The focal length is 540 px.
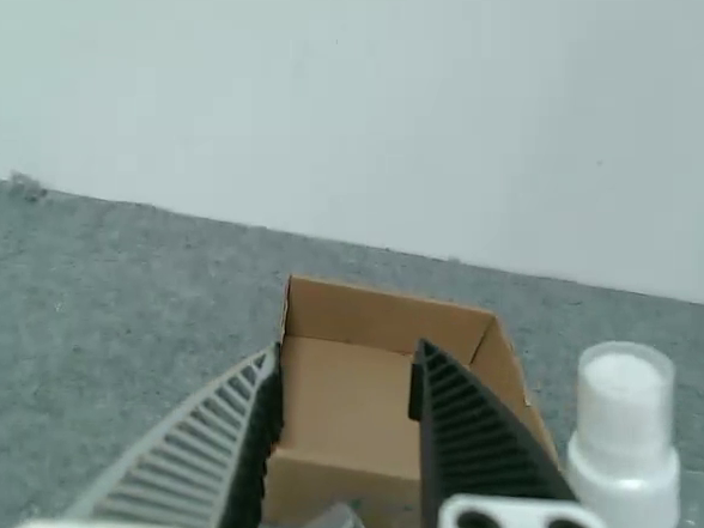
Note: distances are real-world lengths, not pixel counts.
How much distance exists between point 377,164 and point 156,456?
0.521 m

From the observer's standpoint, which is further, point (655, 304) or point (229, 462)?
point (655, 304)

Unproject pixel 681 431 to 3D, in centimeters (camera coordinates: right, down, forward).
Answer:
(29.9, 15.2, 49.0)

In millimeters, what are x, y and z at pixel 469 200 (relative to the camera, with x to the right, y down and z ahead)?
(134, -72, 615)

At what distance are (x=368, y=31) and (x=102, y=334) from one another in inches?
14.36

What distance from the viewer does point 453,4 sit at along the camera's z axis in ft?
1.618

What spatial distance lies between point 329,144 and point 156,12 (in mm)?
204

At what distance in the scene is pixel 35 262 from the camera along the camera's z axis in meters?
0.520

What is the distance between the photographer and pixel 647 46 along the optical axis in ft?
1.654

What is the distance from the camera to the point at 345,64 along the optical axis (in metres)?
0.527

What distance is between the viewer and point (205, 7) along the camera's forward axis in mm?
505

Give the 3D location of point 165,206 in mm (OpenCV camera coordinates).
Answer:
(-218, -67, 633)

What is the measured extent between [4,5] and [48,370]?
0.354m

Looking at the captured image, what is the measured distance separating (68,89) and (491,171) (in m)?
0.450

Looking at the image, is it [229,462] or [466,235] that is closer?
[229,462]

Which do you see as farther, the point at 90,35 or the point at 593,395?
the point at 90,35

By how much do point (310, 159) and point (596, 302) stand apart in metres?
0.368

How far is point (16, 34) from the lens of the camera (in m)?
0.529

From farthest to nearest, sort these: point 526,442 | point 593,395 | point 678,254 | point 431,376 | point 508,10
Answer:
point 678,254 → point 508,10 → point 593,395 → point 431,376 → point 526,442

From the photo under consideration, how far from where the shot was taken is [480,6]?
49.3 cm

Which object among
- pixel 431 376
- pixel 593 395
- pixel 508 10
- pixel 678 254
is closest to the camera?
pixel 431 376

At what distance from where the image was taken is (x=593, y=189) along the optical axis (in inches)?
23.36

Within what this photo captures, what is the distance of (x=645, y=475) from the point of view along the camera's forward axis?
323mm
